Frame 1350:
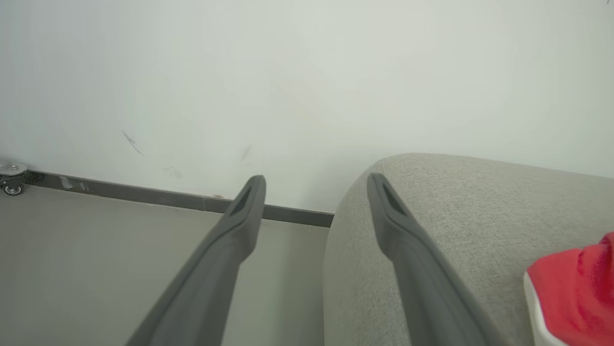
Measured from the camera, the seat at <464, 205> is 10.0 inches away.
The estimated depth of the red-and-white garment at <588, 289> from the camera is 5.5 inches.
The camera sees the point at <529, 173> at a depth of 13.1 inches.
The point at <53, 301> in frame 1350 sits 17.6 inches from the camera.
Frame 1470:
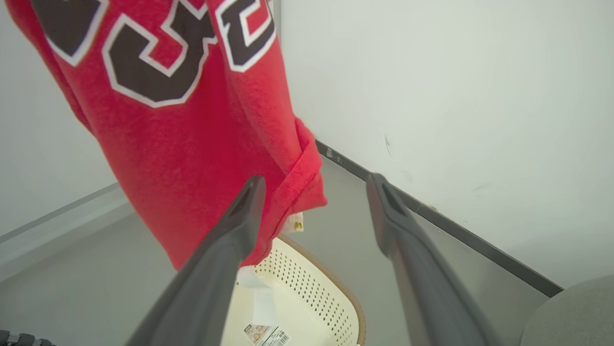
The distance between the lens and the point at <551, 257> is 24.1 inches.
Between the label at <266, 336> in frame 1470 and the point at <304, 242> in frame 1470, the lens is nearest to the label at <266, 336> in frame 1470.
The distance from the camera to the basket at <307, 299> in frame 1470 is 22.6 inches.
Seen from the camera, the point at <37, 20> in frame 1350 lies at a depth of 19.2 inches.
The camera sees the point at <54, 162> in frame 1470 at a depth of 24.4 inches.
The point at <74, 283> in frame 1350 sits 19.0 inches from the camera.
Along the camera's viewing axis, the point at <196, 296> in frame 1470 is 2.4 inches out.
